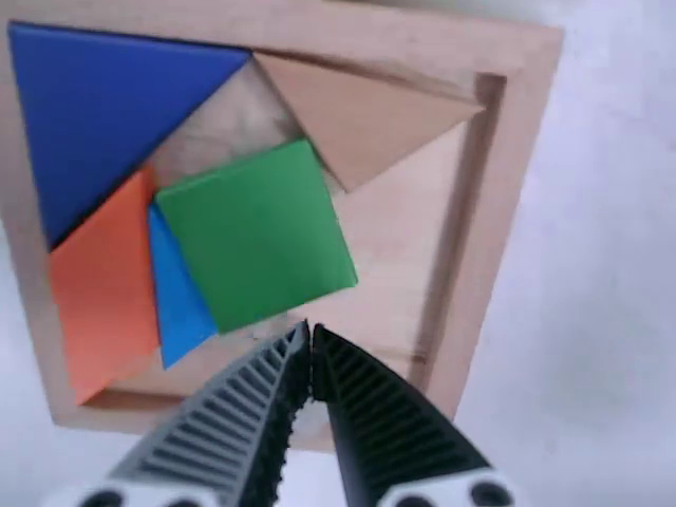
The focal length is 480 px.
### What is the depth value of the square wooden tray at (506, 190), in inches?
4.2

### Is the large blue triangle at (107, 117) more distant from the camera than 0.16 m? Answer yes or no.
no

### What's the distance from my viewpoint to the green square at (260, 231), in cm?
10.9

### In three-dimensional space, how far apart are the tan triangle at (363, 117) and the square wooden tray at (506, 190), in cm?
3.6

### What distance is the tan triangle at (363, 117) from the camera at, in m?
0.099

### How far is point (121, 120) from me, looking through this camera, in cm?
10.2

